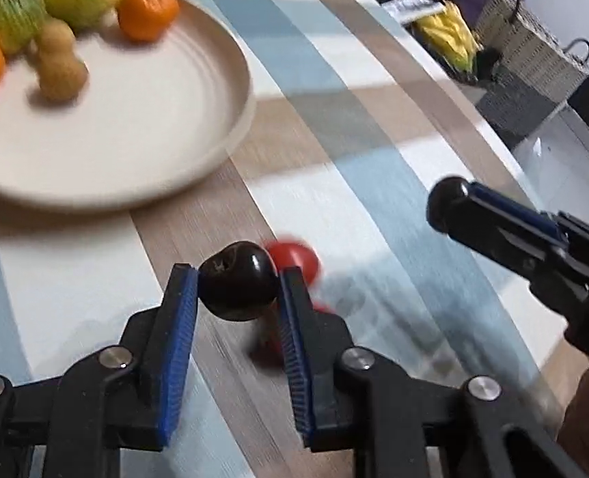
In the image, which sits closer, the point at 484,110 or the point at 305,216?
the point at 305,216

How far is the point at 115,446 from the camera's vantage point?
0.064m

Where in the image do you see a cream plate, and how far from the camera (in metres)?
(139, 123), 0.245 metres

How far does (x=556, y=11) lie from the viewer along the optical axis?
1.409 meters

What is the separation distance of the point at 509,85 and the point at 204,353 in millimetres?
1257

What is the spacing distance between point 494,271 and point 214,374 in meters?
0.241

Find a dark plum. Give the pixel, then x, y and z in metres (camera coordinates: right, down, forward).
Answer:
[238, 291], at (-0.017, 0.016, 0.129)

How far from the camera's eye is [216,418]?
0.186m

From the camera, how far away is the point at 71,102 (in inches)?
9.11

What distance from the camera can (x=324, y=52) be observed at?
38.3cm

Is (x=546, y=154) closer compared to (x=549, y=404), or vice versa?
(x=549, y=404)

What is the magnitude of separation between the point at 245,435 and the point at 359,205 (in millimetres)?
173

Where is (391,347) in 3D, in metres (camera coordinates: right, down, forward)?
(0.060, 0.067, 0.247)

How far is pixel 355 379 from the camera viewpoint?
78mm

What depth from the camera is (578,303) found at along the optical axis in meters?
0.165

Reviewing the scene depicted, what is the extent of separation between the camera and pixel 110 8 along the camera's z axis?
0.253 metres

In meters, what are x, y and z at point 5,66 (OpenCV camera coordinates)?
(-0.179, -0.102, 0.200)

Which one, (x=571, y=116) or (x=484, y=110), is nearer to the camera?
(x=484, y=110)

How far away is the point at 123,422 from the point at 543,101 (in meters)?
1.446
